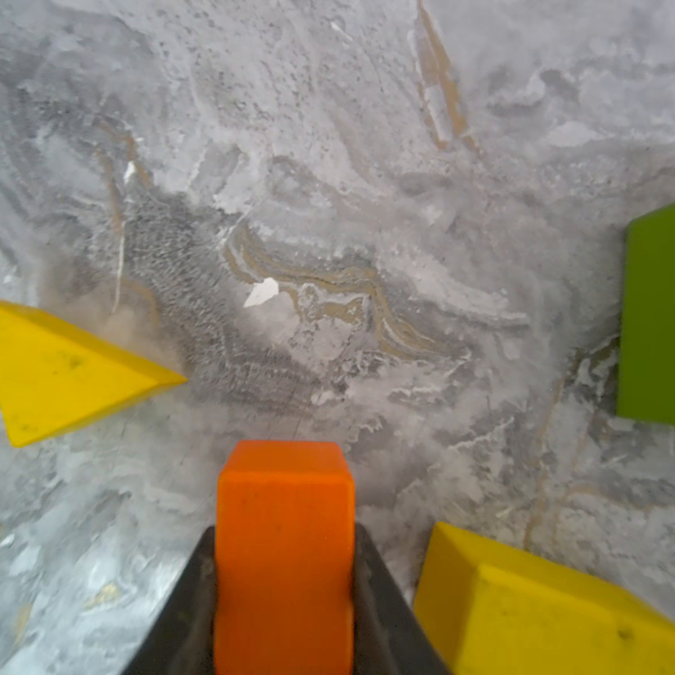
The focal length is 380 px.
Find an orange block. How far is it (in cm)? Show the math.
Pixel: (283, 530)
Edge pixels: (215, 557), (353, 559)
Apparent size = √((353 − 215)² + (559 − 557)²) = 138 px
True size ≈ 2.7 cm
Distance = focal length × true size / apparent size = 380 × 2.7 / 138 = 7.4 cm
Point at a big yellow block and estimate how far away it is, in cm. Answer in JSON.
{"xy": [508, 612], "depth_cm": 9.1}
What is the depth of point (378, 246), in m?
0.13
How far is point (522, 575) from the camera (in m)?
0.10
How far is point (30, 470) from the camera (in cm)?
12.5
